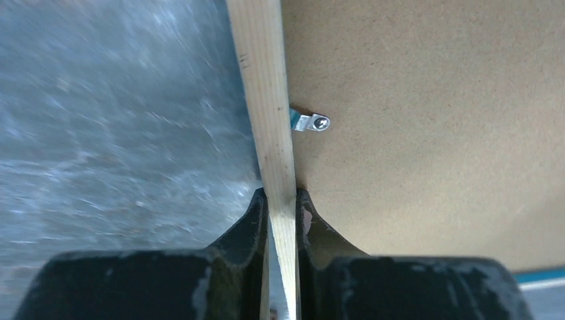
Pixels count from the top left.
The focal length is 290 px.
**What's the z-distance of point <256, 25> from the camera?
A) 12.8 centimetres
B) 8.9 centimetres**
B)

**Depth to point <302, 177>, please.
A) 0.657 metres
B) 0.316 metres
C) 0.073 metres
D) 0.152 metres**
D)

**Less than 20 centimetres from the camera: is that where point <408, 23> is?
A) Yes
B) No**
A)

